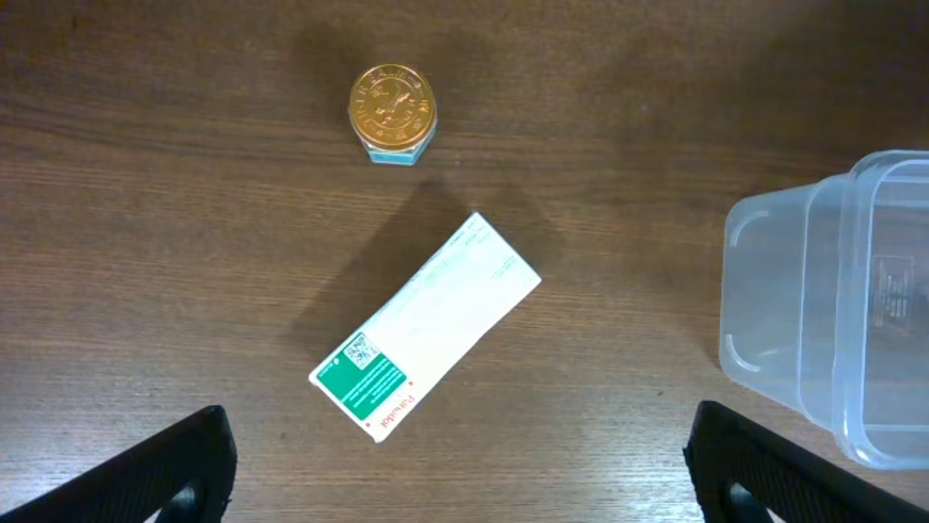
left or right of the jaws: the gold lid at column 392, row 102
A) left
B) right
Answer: A)
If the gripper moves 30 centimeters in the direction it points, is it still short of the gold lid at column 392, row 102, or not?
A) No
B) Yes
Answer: A)
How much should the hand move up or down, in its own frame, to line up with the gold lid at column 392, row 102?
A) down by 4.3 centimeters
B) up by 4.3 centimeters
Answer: B)
